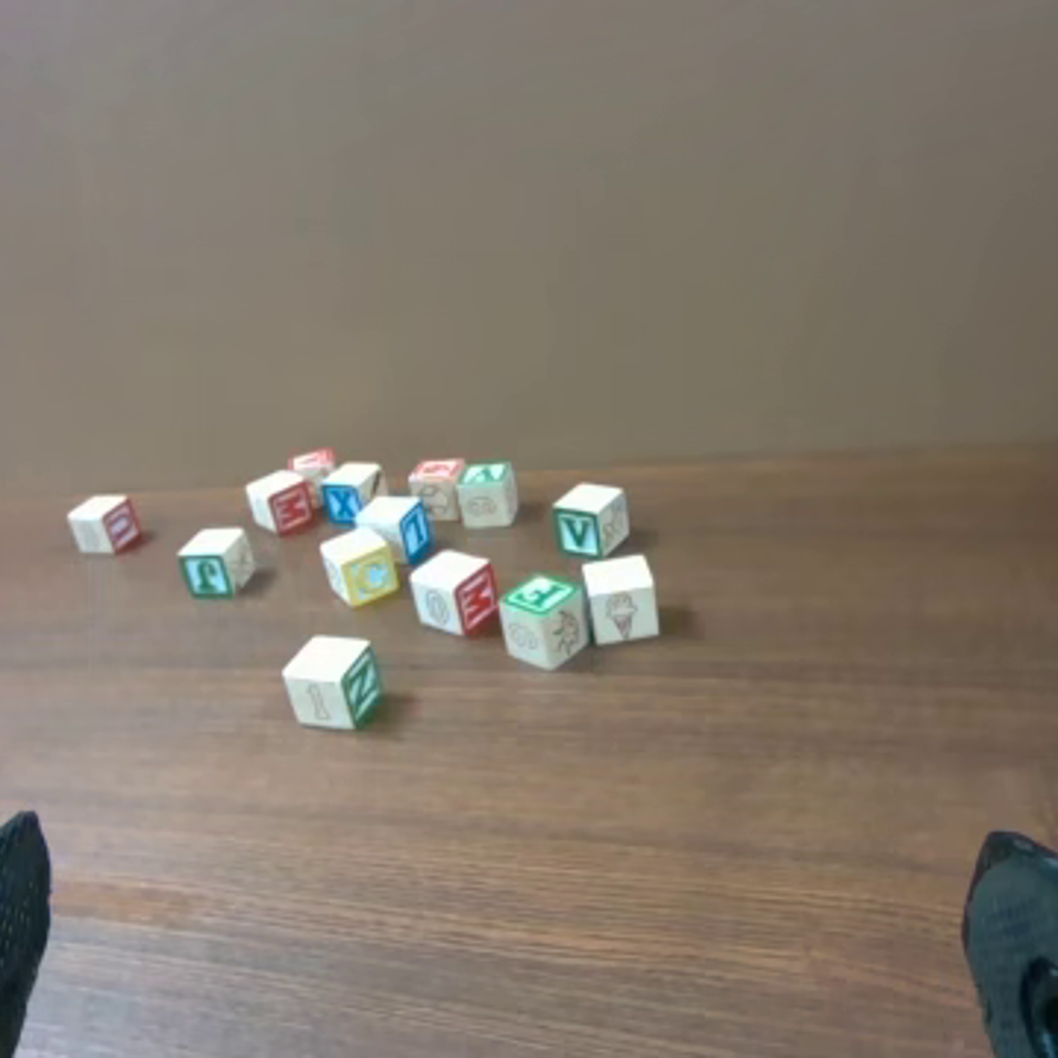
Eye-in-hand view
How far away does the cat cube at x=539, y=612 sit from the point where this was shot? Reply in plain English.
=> Looks like 43.0 cm.
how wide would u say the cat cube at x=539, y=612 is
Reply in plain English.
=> It measures about 4.0 cm.
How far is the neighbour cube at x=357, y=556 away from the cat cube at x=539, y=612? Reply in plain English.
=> Roughly 13.0 cm.
